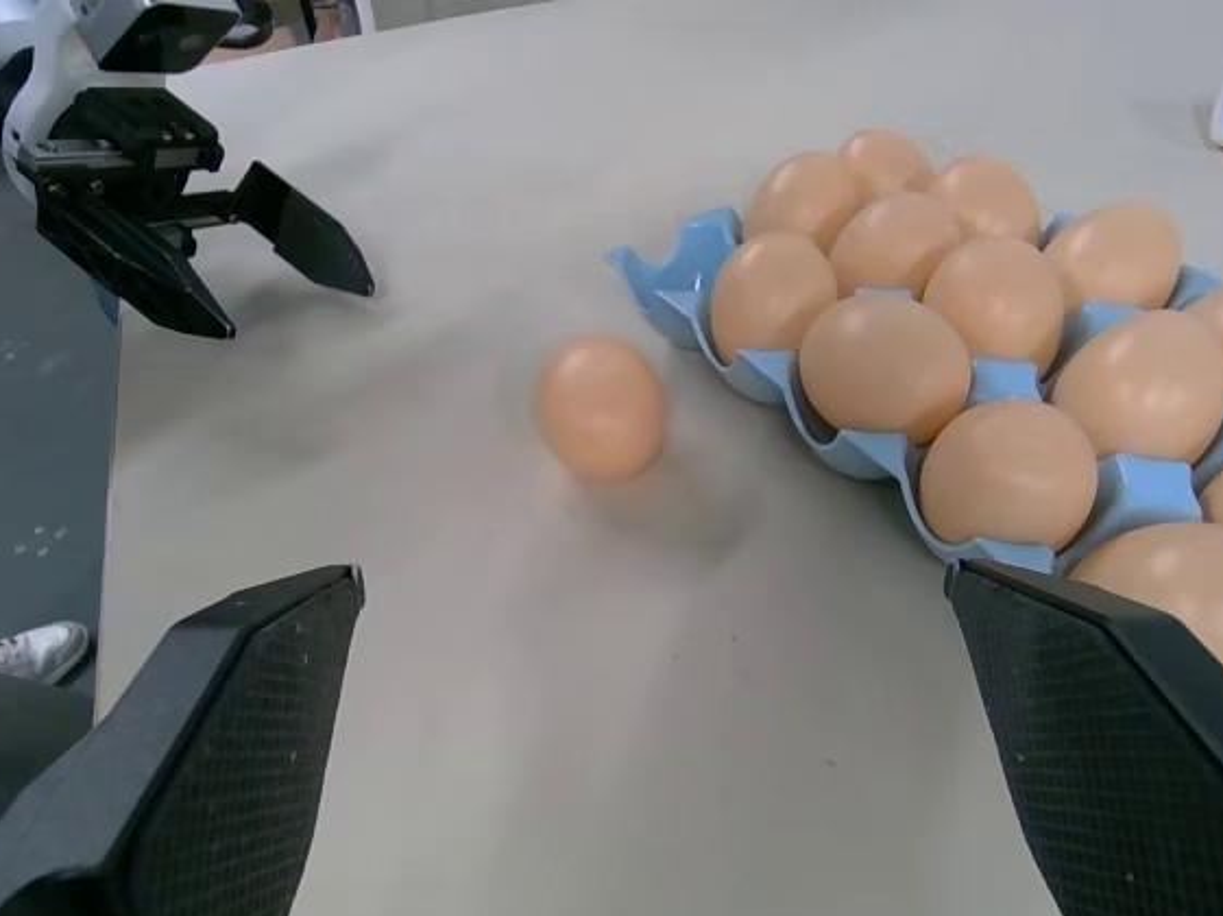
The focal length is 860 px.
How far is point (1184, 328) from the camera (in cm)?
22.7
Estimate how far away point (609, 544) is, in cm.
25.0
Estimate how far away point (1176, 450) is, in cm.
21.6
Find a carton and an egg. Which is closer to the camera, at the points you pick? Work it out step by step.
Carton: at (674, 273), depth ≈ 32.0 cm
Egg: at (604, 408), depth ≈ 25.4 cm
Compare the depths: 25.4 < 32.0
Closer to the camera: egg
